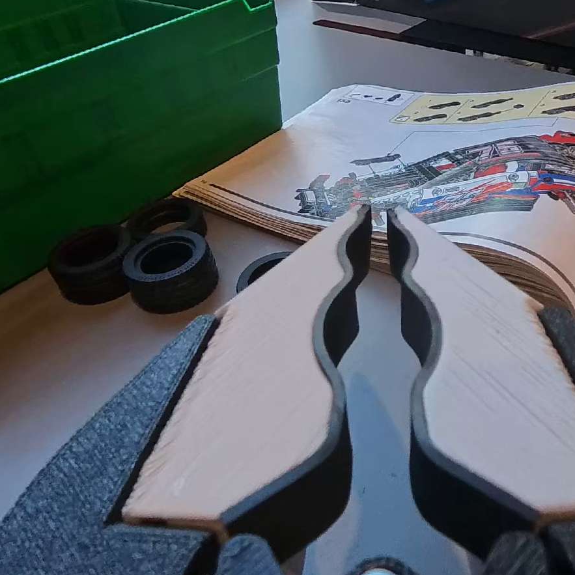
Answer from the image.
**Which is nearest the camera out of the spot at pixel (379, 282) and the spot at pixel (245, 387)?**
I'd say the spot at pixel (245, 387).

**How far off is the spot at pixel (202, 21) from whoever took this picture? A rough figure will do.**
Maybe 32 centimeters.

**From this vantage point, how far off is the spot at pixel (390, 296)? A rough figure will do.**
Estimated at 26 centimeters.

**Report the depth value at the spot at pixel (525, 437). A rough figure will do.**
Maybe 7 centimeters.

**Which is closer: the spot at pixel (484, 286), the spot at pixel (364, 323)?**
That would be the spot at pixel (484, 286).

